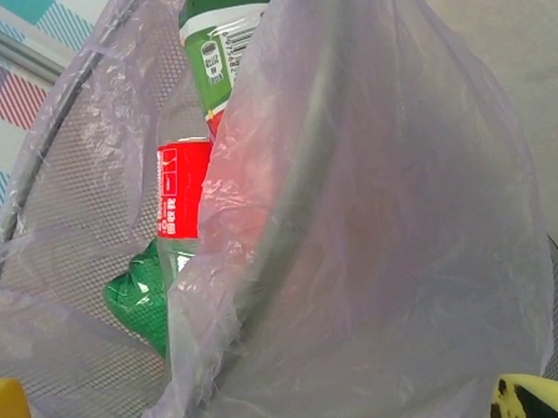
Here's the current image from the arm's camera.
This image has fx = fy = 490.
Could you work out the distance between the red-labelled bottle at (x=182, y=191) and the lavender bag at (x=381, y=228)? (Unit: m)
~0.130 meters
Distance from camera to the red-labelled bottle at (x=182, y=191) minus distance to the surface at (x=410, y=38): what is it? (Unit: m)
~0.097 meters
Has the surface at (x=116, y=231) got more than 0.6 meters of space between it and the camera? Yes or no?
no
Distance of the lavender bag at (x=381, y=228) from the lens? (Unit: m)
~0.118 meters
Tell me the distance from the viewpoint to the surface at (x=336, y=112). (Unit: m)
~0.112 meters
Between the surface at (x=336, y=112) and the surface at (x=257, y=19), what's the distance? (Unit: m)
~0.073 meters
